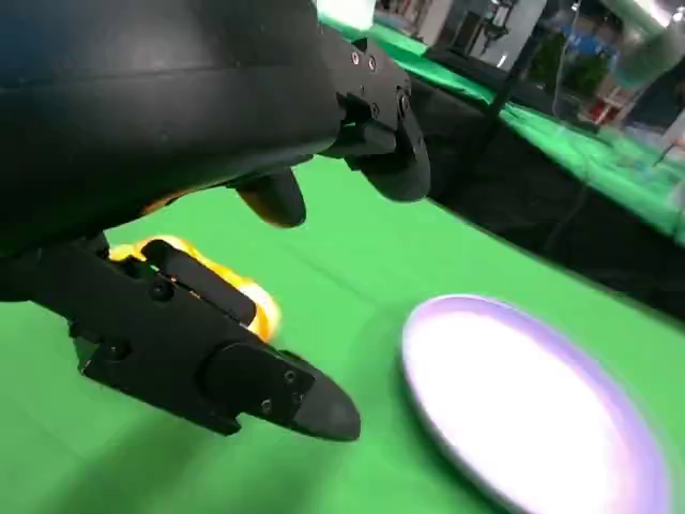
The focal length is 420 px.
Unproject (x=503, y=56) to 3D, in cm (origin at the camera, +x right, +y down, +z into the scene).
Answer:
(50.2, -65.7, 135.2)

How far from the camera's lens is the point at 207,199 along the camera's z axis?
0.378 m

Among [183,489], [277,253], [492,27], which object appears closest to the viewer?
[183,489]

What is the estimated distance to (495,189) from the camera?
86.1cm

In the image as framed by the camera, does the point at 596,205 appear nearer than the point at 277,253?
No

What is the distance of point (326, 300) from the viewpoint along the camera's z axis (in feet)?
1.077

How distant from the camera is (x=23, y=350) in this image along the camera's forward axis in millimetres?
207

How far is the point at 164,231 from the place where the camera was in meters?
0.321

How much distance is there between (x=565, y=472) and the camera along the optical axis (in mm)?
273

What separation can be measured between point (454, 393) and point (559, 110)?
114.1 centimetres

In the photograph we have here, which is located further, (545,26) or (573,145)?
(573,145)

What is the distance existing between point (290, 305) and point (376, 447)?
116 millimetres

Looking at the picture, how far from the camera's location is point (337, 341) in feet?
0.976

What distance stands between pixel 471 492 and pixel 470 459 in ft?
0.084

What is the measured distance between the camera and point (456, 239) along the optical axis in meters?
0.510

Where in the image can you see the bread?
(262, 311)

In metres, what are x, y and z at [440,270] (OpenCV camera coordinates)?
(0.095, 0.012, 0.435)

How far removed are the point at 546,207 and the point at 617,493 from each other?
25.93 inches
